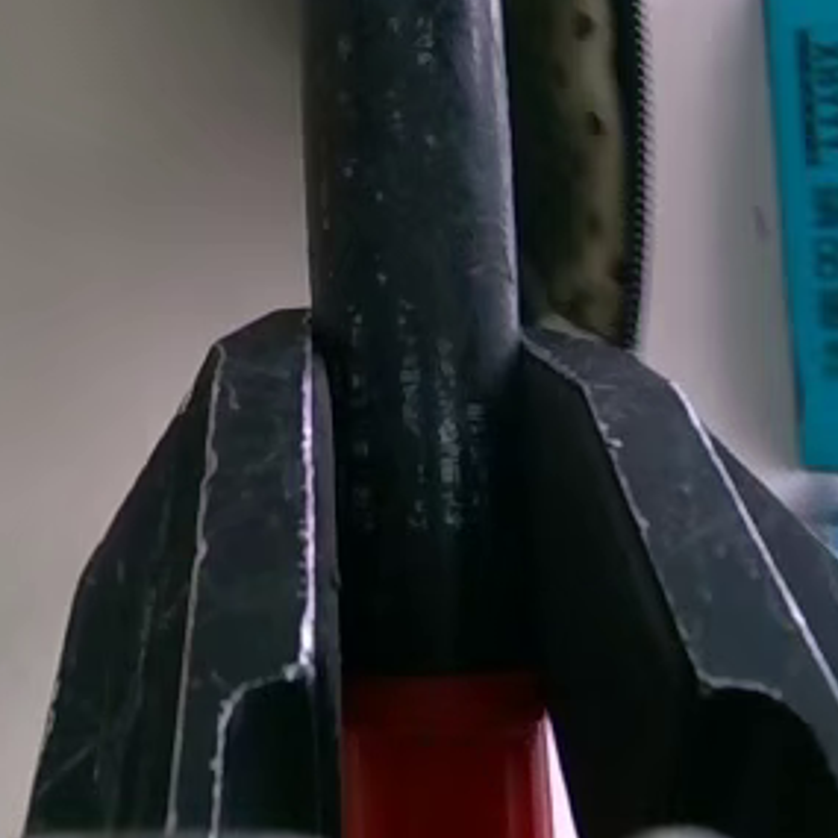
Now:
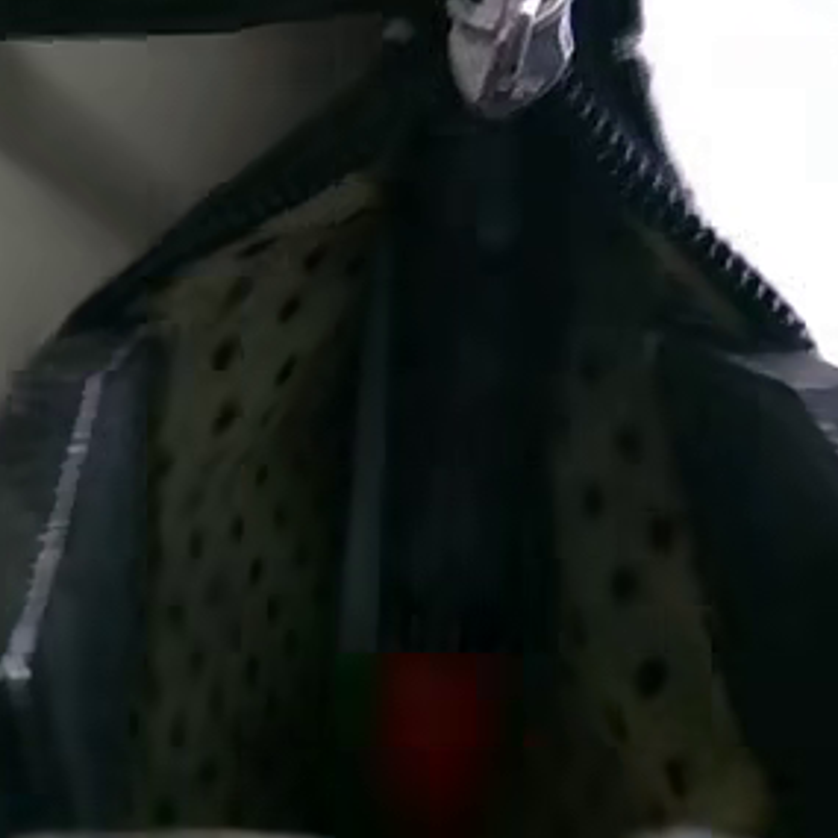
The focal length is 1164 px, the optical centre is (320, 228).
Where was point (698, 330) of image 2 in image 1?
on the gripper
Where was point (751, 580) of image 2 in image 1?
on the gripper
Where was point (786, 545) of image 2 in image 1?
on the gripper
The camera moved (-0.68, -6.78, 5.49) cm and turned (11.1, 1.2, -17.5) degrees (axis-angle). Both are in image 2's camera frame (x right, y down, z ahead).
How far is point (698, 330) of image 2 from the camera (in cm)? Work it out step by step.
Same point in image 1: it moves with the camera, so can't triangulate
Depth by eye ≈ 8.4 cm
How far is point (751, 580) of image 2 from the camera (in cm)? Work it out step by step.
Same point in image 1: it moves with the camera, so can't triangulate
Depth by eye ≈ 7.4 cm
